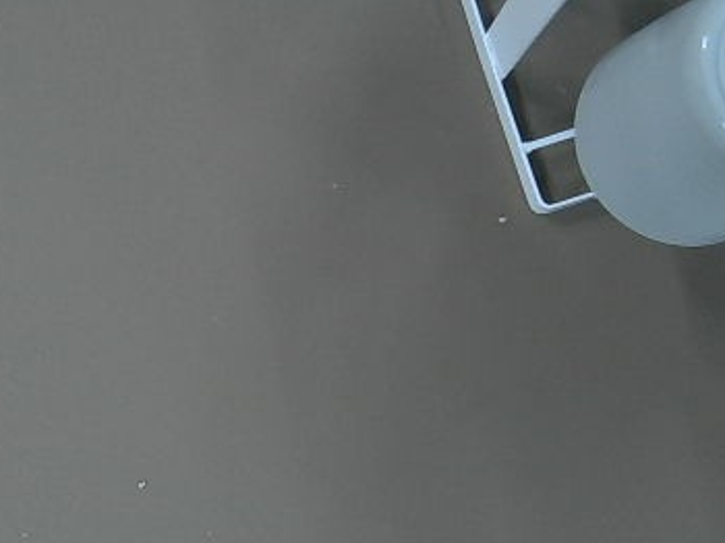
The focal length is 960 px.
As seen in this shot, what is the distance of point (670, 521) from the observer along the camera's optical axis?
1.311 feet

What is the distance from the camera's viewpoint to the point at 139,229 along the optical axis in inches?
15.56

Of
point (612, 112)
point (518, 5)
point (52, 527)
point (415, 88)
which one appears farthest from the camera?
point (415, 88)

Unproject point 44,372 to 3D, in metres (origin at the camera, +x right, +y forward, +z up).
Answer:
(-0.130, 0.387, -0.041)

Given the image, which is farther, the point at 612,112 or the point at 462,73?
the point at 462,73

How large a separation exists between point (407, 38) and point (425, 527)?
203mm

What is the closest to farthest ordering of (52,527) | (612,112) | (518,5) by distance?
(612,112), (518,5), (52,527)

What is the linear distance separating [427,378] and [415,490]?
0.046 meters

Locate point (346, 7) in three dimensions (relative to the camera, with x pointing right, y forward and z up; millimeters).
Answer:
(-7, 411, 111)

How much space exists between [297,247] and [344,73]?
0.076m

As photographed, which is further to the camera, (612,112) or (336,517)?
(336,517)

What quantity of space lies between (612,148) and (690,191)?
3.2 cm

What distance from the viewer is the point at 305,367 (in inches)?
15.54

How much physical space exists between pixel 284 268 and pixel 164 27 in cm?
11.3

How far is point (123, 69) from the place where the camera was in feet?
1.316

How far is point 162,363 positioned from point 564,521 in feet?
0.579

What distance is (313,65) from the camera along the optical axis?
40.7cm

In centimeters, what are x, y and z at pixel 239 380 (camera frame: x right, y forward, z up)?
(-5.1, 39.2, -4.5)

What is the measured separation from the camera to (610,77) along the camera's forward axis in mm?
309

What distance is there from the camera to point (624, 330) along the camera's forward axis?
406mm

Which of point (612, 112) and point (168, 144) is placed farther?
point (168, 144)

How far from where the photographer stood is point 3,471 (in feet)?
1.251

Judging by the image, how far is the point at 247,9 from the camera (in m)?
0.408
